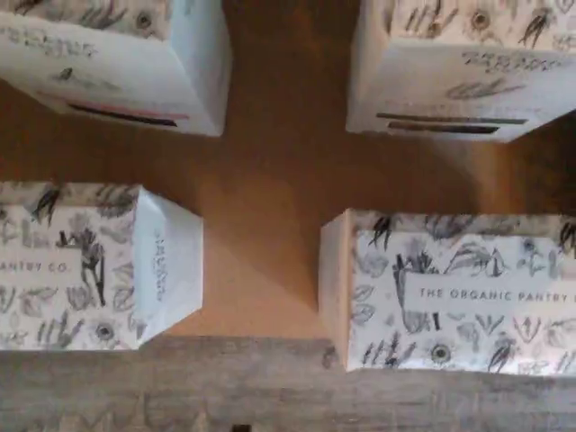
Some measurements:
From the lens, point 213,229 is about 39.2 cm away.
Of point 478,392 and point 339,31, the one sitting further away is point 478,392.
Along the camera's viewing axis, point 470,64 is 25.1 cm out.
The distance from the camera to point 278,55 comes out to 40.2 cm.
The distance from the camera to point 228,166 is 39.5 cm.
A straight line from point 213,229 to point 287,224 would be 5.4 cm long.
